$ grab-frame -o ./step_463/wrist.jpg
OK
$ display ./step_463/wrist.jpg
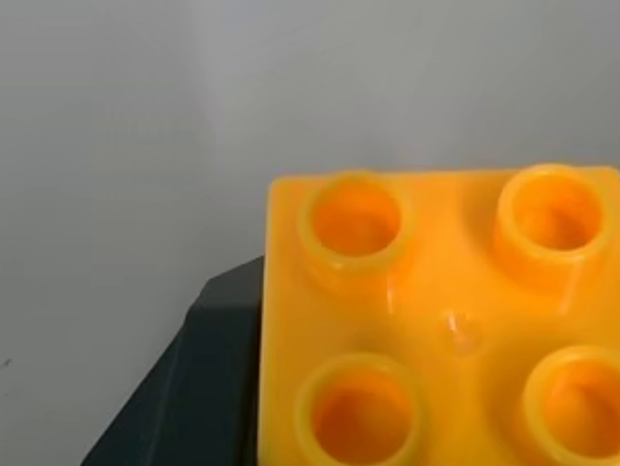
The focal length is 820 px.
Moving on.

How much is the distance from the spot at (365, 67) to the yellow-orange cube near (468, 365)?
Around 6.5 centimetres, point to point.
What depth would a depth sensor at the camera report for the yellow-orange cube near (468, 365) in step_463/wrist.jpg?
Approximately 6.5 centimetres.
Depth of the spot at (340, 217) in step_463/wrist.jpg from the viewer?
Roughly 7.2 centimetres.
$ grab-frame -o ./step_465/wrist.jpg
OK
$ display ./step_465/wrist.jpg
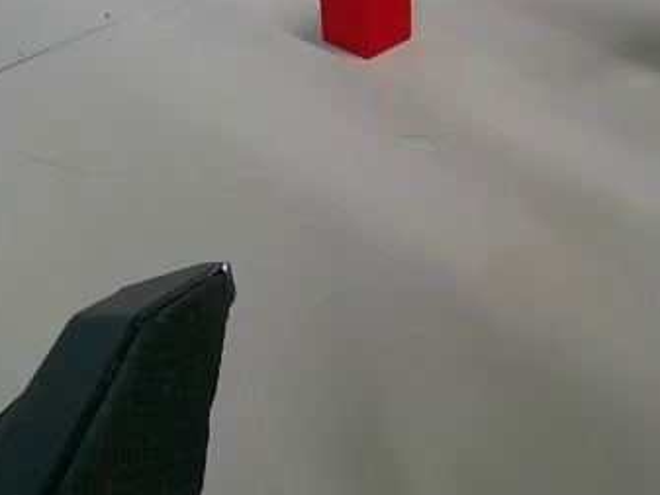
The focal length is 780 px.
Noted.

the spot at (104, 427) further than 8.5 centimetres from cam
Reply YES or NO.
NO
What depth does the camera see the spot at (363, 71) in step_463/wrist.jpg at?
The spot at (363, 71) in step_463/wrist.jpg sits about 11.9 centimetres away.
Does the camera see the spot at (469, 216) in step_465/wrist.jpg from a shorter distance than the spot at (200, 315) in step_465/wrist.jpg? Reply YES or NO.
NO
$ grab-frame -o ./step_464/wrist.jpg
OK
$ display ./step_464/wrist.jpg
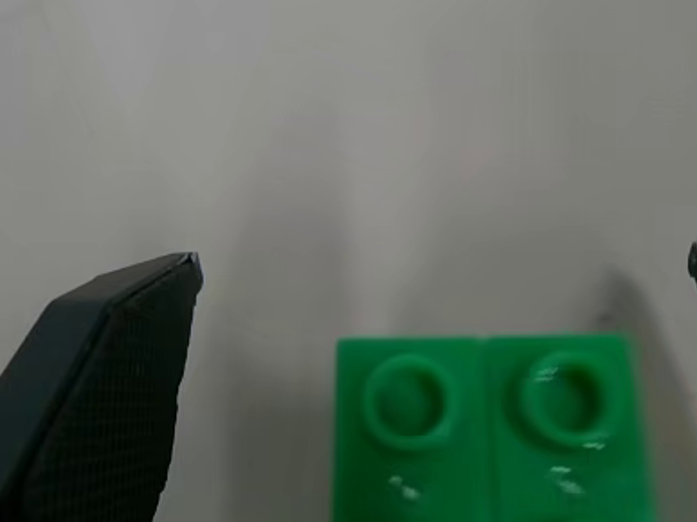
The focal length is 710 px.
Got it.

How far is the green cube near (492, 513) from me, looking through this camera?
7.0 centimetres.
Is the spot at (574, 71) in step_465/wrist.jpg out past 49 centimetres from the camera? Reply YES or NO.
NO
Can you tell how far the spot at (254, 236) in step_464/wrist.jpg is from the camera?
The camera is 11.5 centimetres from the spot at (254, 236) in step_464/wrist.jpg.
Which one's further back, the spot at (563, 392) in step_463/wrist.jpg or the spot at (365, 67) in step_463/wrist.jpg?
The spot at (365, 67) in step_463/wrist.jpg, by depth.
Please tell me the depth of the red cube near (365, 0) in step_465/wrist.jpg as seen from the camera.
Roughly 33.1 centimetres.
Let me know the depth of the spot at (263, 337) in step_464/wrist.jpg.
10.7 centimetres from the camera.
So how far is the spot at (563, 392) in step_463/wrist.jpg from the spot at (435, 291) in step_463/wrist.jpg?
approx 1.3 centimetres
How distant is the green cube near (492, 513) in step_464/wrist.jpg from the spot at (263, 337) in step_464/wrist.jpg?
My estimate is 4.7 centimetres.
